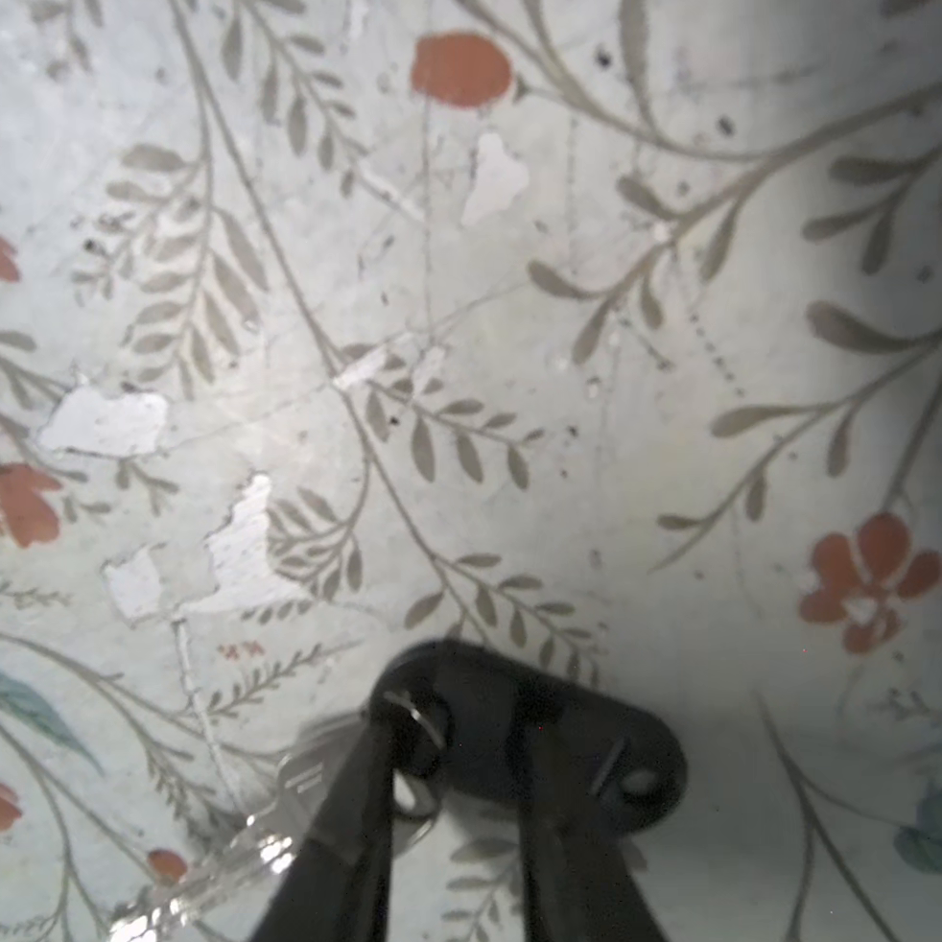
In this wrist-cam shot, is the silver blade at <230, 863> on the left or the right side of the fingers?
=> left
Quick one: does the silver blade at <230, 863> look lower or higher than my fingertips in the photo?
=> lower
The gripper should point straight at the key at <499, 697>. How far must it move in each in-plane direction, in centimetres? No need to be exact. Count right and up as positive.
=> (1, 1)
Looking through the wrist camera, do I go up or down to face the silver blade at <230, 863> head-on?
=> down
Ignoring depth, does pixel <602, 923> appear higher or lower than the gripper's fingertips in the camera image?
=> lower
